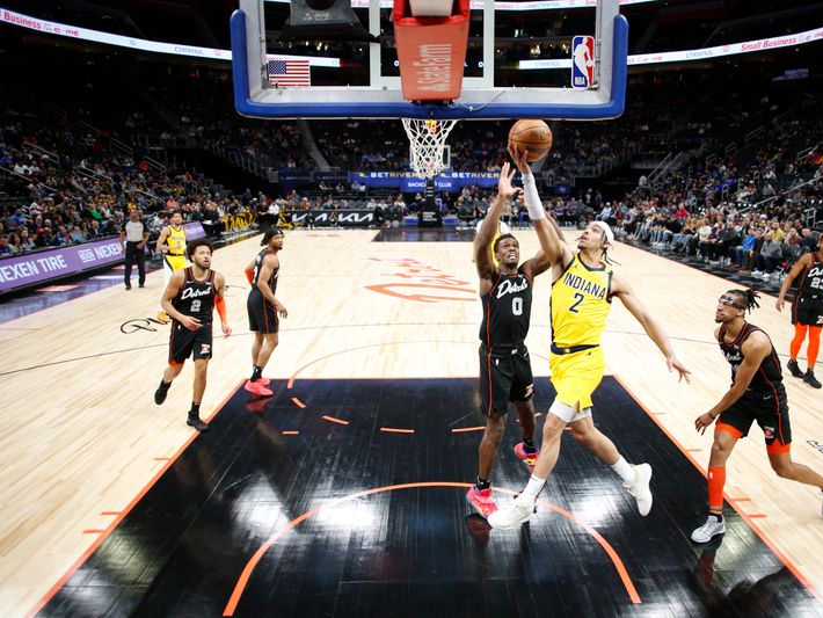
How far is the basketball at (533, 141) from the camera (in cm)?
379.1
